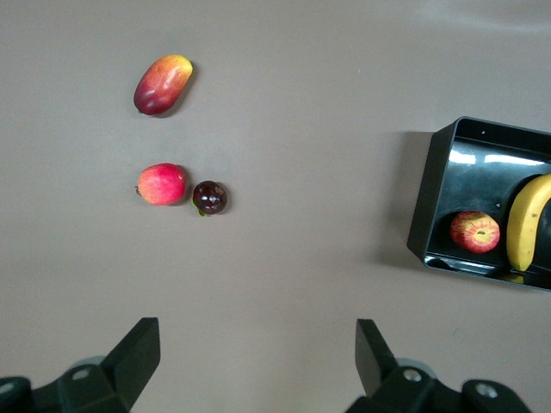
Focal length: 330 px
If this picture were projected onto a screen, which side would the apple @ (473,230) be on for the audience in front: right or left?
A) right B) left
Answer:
A
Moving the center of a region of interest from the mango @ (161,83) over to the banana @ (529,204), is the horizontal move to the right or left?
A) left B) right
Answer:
B
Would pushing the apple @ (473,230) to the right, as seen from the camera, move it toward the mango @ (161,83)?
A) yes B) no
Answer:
B
